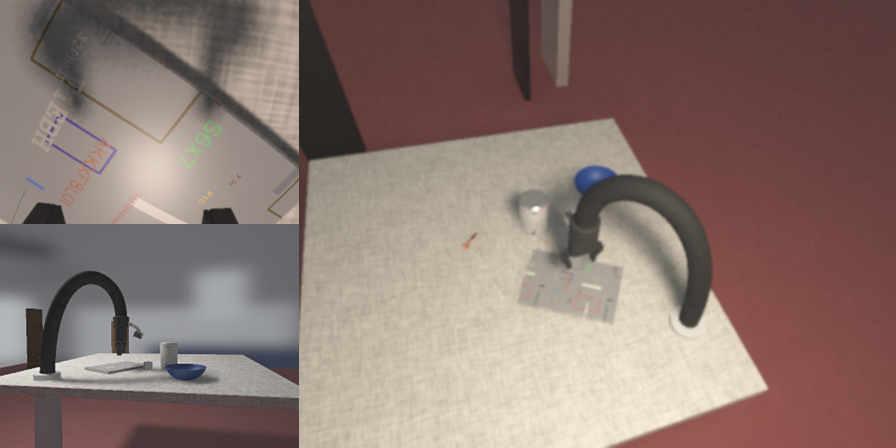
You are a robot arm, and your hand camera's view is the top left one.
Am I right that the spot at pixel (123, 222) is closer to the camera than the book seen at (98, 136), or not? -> nope
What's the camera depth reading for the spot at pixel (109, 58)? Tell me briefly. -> 11.9 cm from the camera.
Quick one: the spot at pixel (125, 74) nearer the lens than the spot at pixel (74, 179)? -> yep
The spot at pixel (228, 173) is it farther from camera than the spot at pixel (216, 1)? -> yep
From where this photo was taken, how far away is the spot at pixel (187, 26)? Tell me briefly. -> About 12.3 cm from the camera.
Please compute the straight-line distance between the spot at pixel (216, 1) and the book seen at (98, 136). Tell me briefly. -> 9.4 cm
